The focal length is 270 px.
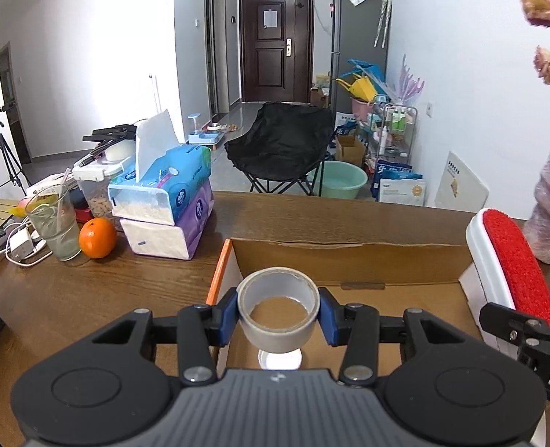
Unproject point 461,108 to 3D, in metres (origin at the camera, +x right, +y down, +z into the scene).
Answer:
(0.937, -0.586, 1.056)

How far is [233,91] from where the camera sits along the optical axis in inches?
154.49

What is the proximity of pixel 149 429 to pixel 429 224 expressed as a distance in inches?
19.60

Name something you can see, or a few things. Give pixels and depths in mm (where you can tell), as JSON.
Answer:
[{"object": "glass", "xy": [55, 224]}, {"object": "open cardboard box", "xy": [347, 261], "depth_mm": 306}, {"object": "wooden table", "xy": [79, 294], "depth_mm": 308}, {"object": "box stand stacked tissue packs", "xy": [167, 205], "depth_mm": 307}, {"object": "black chair", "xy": [281, 146], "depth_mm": 1569}]

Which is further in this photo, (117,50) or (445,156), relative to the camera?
(117,50)

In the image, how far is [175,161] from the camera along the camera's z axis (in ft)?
1.125

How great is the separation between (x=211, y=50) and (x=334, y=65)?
5.407 ft

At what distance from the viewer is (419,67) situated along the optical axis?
59.74 inches

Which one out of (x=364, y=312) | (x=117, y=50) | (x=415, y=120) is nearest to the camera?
(x=364, y=312)

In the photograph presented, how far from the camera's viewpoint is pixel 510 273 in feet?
0.403

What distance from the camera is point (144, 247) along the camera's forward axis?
1.188 ft

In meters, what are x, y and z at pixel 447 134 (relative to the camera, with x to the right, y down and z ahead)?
(0.940, -0.492, 1.225)

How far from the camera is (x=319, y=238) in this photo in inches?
16.02

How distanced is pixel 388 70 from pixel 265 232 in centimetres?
261.2

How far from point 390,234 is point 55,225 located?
542 mm

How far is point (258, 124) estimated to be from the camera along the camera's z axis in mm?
1571

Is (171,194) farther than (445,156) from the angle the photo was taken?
No

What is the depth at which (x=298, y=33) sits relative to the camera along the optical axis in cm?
357.8
